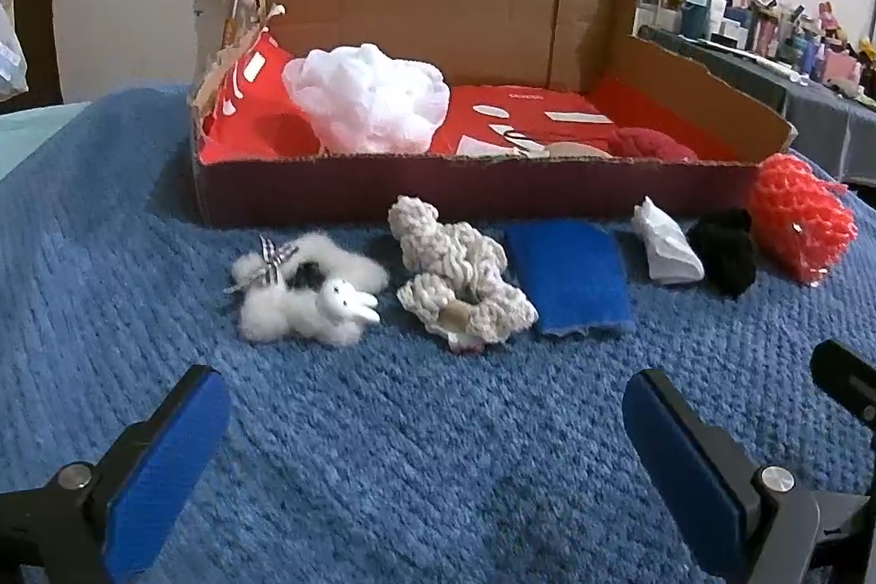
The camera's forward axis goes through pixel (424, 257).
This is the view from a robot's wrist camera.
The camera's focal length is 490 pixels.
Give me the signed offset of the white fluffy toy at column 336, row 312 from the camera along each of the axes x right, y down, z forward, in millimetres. [-30, 28, 169]
